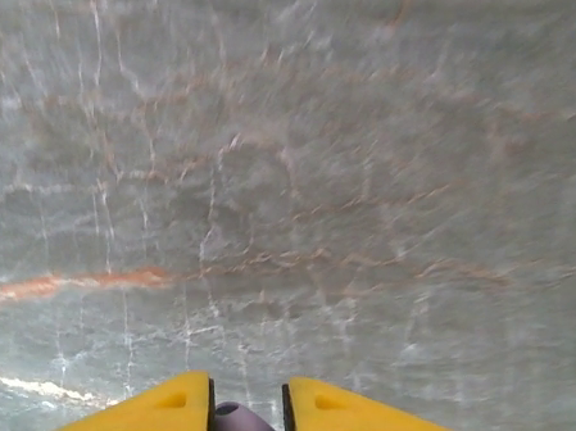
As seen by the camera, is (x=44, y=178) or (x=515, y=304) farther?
(x=515, y=304)

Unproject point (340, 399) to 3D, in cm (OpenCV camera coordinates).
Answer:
(0.8, 2.9, 8.0)

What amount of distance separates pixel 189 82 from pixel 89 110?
32mm

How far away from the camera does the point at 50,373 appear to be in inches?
5.96

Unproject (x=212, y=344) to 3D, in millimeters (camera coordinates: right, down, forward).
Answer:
(-24, 41, 158)

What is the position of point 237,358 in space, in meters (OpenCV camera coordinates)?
(-0.016, 0.045, 0.159)

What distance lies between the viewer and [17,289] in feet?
0.49

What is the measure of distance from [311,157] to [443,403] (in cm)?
9.2

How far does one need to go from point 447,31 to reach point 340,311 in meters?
0.10

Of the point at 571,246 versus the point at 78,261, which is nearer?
the point at 78,261

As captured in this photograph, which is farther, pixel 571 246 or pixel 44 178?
pixel 571 246

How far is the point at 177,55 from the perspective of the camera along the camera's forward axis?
15.3 centimetres

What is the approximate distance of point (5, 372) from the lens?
14.9cm

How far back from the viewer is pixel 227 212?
157 mm

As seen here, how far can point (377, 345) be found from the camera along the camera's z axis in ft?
0.54

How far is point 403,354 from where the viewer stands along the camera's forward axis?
0.546 feet

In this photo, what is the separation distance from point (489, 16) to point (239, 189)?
3.90 inches

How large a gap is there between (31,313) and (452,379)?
0.448ft

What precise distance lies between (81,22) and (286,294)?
0.11m

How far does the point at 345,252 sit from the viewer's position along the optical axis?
6.40 inches

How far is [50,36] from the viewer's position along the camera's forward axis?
0.484 feet
